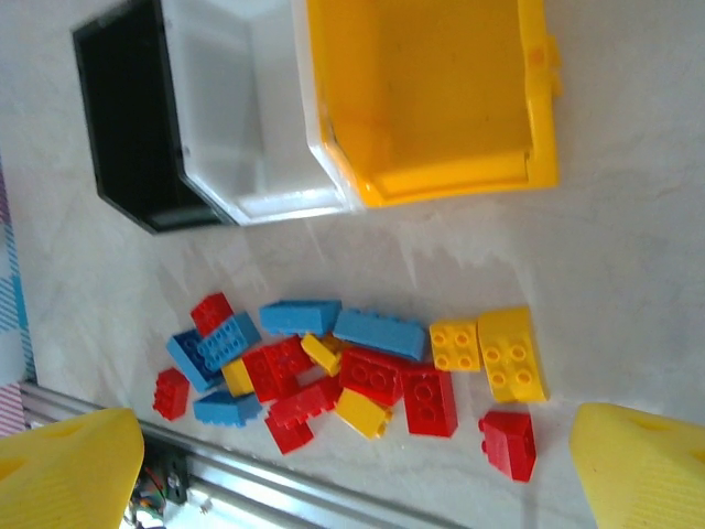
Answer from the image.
[request] depth of the spot at pixel (71, 22)
Use inches. Answer in a sentence.
[reply] Its depth is about 19.4 inches.
[request] How far is the spot at pixel (350, 278) from me, looking through this camera? Use inches. Answer in a sentence.
[reply] It's roughly 13.7 inches from the lens.
[request] Between the bricks located at (364, 375) and the spot at pixel (568, 408), what's the distance? Use inches. Tell me briefly.
[reply] About 5.6 inches, straight-line.
